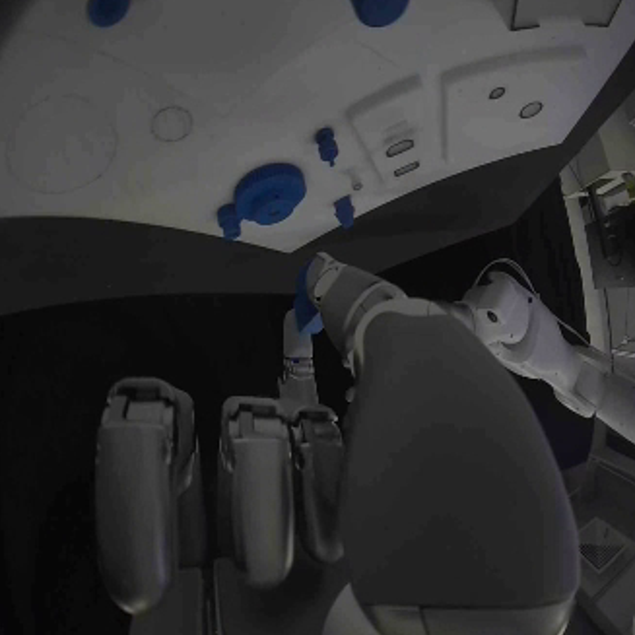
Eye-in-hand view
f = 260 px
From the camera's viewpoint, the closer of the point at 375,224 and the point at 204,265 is the point at 204,265.
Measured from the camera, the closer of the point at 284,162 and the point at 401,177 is the point at 284,162.
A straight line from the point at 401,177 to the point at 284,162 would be 12 centimeters long.
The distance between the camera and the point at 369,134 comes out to 18 centimeters.
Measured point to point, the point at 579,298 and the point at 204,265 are 157 centimeters apart.
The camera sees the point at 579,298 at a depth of 90 centimeters.
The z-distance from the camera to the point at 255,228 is 28 centimeters.
